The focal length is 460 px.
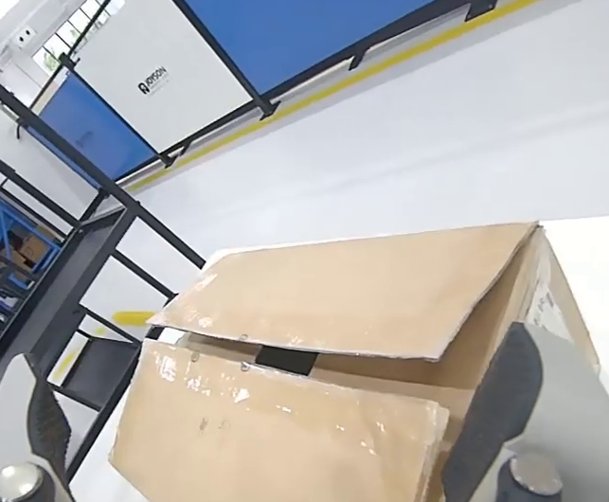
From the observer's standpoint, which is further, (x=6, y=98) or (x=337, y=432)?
(x=6, y=98)

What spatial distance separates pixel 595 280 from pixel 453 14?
239.0cm

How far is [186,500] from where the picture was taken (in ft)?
0.938

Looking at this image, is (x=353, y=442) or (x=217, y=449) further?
(x=217, y=449)

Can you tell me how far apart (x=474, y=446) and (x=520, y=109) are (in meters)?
1.745

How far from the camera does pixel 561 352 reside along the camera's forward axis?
8.7cm

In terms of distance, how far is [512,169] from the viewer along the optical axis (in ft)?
4.732

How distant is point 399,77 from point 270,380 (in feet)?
7.565

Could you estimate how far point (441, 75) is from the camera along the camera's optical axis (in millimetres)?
2103

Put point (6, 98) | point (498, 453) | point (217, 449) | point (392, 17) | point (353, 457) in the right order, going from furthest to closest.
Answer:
1. point (392, 17)
2. point (6, 98)
3. point (217, 449)
4. point (353, 457)
5. point (498, 453)

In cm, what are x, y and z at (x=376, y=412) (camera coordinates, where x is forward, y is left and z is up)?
(22.2, -3.5, -8.2)

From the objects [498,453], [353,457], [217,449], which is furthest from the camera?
[217,449]

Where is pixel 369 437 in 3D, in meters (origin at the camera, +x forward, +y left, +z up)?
(0.219, -0.031, -0.093)

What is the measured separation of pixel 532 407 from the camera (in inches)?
3.08

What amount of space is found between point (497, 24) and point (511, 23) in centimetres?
8.3

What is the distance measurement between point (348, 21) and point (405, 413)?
2684 mm

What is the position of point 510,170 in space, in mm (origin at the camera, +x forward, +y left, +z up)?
(1442, -624, 236)

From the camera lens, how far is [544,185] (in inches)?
51.92

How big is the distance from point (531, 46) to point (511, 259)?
1876 mm

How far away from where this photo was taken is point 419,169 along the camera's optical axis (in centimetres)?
175.8

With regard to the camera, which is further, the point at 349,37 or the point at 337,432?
the point at 349,37

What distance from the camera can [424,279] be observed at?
0.861 feet

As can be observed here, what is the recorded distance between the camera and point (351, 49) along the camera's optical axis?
106.45 inches
